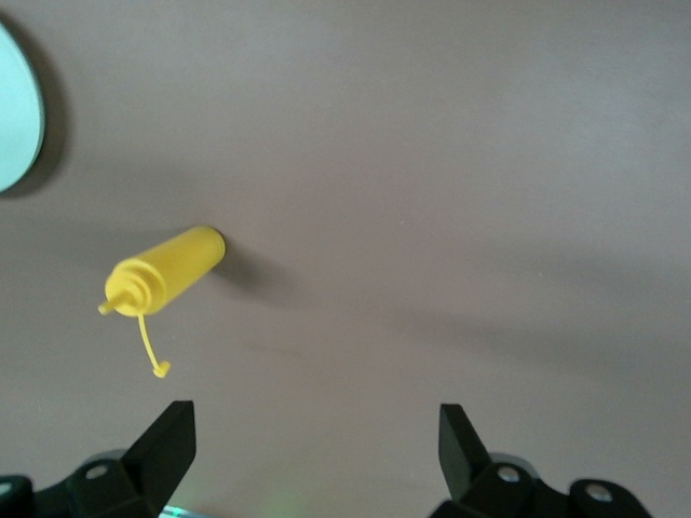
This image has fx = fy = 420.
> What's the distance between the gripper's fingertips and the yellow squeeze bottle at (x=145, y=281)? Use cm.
22.6
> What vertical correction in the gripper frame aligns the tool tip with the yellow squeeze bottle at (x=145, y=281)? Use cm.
2.4 up
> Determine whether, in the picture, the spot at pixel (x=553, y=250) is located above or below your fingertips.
above
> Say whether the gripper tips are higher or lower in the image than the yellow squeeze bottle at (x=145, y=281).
lower
